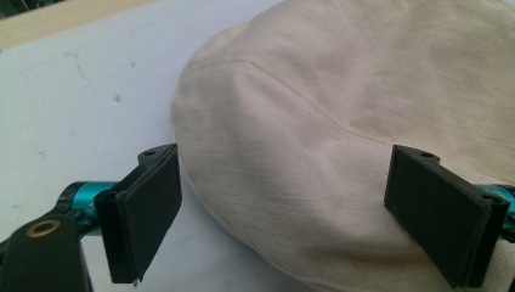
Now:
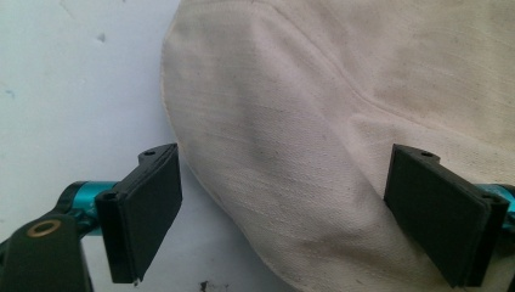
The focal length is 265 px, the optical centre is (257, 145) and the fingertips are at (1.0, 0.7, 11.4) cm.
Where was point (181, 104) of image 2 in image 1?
[190, 149]
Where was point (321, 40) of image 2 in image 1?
[295, 84]
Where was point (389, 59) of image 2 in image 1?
[358, 93]
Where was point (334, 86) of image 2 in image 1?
[311, 119]
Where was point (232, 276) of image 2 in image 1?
out of view
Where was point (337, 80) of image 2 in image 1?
[313, 114]
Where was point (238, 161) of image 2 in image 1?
[240, 188]
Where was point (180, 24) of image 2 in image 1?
[183, 87]
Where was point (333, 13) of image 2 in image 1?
[302, 62]
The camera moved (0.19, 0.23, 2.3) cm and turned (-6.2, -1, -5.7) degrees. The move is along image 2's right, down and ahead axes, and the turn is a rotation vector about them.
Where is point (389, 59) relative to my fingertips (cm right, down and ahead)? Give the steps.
Same point in image 1: (358, 93)
Lens distortion: small, but there's too little parallax to triangulate reliably
Depth ≈ 15.4 cm
Right of the camera = (x - centre x) · depth / focal length = (389 - 257) · 15.4 / 265 = 7.7 cm
Down from the camera = (y - centre y) · depth / focal length = (59 - 145) · 15.4 / 265 = -5.0 cm
From the fingertips = (right, down, depth) - fingertips = (7.7, -5.0, 15.4) - (1.0, 0.7, 11.4) = (6.7, -5.7, 4.0) cm
Is that point where the fingertips would close? no
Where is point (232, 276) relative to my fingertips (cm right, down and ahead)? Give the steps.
Same point in image 1: out of view, so can't triangulate
Depth ≈ 11.9 cm
Right of the camera = (x - centre x) · depth / focal length = (232 - 257) · 11.9 / 265 = -1.1 cm
Down from the camera = (y - centre y) · depth / focal length = (276 - 145) · 11.9 / 265 = 5.9 cm
From the fingertips = (right, down, depth) - fingertips = (-1.1, 5.9, 11.9) - (1.0, 0.7, 11.4) = (-2.1, 5.2, 0.5) cm
Is that point where the fingertips would close? no
